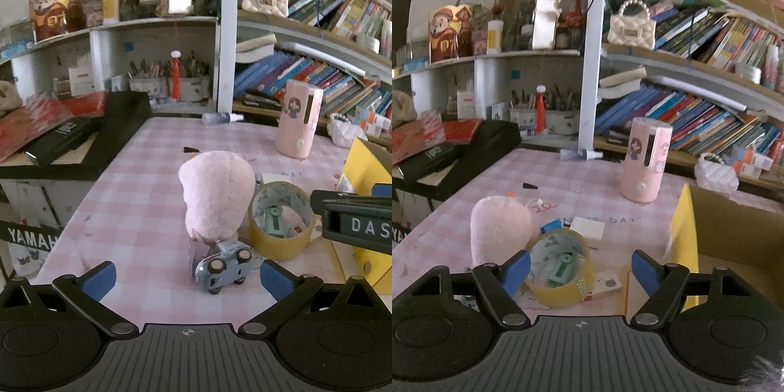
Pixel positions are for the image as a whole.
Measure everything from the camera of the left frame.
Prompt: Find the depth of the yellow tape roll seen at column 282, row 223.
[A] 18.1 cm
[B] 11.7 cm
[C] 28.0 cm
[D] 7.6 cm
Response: [C] 28.0 cm

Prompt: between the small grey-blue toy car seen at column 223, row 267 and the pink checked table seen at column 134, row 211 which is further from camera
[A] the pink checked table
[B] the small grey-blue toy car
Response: [A] the pink checked table

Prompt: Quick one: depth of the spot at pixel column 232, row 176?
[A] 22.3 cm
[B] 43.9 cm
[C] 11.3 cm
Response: [A] 22.3 cm

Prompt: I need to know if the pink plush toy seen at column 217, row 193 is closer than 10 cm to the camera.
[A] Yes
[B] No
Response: [B] No

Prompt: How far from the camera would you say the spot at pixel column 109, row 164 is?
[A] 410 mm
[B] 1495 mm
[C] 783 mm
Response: [A] 410 mm

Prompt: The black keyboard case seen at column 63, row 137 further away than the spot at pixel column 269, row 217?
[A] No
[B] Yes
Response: [B] Yes

